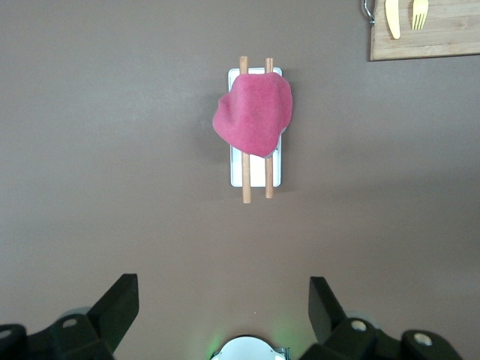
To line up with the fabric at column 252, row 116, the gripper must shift right.
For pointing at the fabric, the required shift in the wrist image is up.
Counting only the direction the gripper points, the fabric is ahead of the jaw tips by 0.322 m.
